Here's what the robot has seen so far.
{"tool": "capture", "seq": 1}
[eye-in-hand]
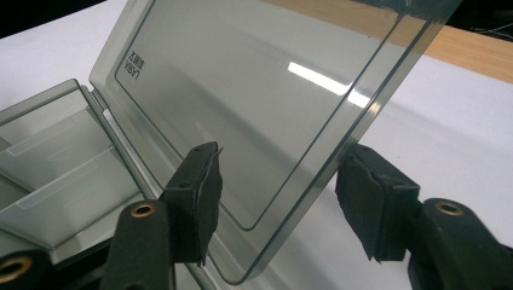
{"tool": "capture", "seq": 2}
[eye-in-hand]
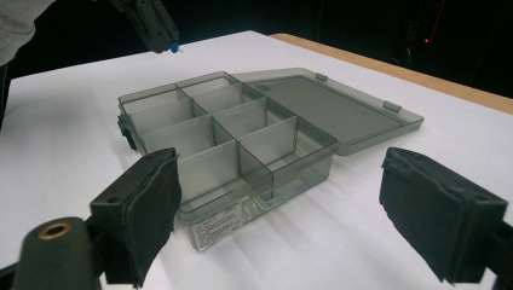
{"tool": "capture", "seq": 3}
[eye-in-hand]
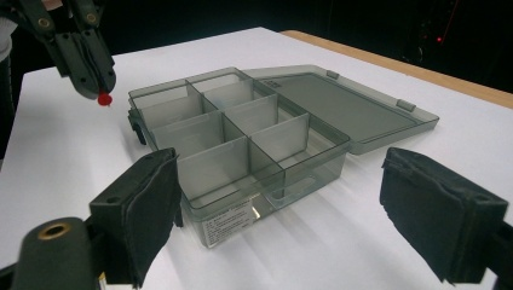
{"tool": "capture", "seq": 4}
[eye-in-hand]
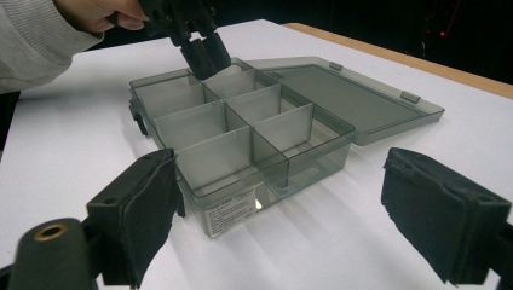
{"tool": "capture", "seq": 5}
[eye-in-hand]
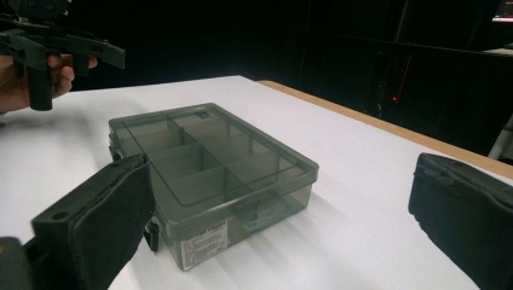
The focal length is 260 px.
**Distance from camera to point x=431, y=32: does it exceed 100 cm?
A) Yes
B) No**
A) Yes

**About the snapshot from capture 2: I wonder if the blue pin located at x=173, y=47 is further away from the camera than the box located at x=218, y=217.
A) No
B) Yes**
B) Yes

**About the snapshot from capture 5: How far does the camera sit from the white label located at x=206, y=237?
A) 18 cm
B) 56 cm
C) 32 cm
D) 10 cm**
A) 18 cm

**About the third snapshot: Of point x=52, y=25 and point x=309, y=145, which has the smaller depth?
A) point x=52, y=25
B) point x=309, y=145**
A) point x=52, y=25

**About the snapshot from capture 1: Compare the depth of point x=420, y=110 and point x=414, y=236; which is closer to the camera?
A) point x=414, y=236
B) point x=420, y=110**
A) point x=414, y=236

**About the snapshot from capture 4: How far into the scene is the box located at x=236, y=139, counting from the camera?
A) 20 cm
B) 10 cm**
A) 20 cm

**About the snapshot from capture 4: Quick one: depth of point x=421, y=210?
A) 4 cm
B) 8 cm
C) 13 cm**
B) 8 cm

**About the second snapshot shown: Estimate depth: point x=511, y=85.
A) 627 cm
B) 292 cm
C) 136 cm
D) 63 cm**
C) 136 cm

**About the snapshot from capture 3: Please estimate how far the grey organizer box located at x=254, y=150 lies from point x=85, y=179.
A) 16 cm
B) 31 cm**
A) 16 cm

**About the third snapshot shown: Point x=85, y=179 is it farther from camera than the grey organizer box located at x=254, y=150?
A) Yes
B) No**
A) Yes

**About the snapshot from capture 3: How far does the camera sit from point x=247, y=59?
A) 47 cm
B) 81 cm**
A) 47 cm

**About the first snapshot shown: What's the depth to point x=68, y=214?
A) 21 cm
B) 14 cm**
B) 14 cm

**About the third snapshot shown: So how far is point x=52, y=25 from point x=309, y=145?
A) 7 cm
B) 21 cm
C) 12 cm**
B) 21 cm

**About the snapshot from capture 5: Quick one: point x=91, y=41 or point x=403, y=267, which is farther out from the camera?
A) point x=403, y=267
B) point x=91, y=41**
B) point x=91, y=41

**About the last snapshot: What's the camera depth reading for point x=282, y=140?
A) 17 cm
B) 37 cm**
B) 37 cm

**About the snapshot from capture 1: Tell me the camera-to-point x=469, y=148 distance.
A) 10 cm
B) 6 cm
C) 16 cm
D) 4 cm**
C) 16 cm

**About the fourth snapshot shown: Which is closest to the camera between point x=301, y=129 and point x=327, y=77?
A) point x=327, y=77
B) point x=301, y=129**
B) point x=301, y=129

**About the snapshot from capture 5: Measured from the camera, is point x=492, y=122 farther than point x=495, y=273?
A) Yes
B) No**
A) Yes

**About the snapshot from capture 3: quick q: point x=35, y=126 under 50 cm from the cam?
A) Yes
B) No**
A) Yes

